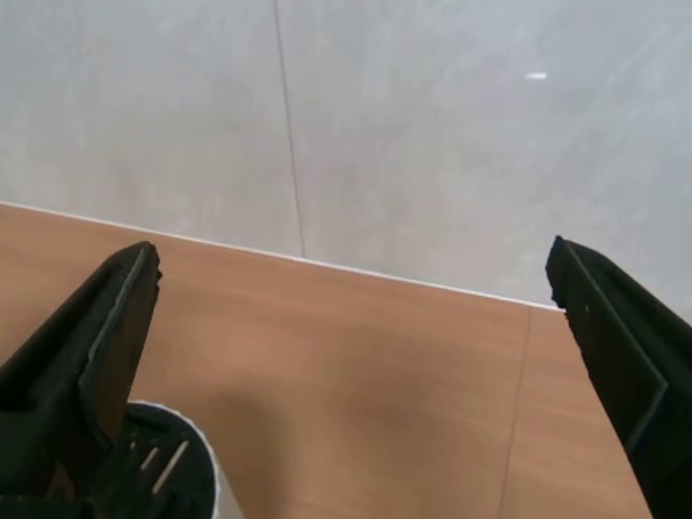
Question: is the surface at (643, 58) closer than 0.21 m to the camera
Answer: no

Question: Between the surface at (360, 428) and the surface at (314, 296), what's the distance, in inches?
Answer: 8.8 in

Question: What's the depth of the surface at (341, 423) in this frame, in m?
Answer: 0.540 m

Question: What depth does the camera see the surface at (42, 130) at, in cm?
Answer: 76.1 cm

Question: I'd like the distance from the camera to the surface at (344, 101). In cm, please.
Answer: 56.0 cm

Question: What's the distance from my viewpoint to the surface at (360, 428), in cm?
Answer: 53.5 cm

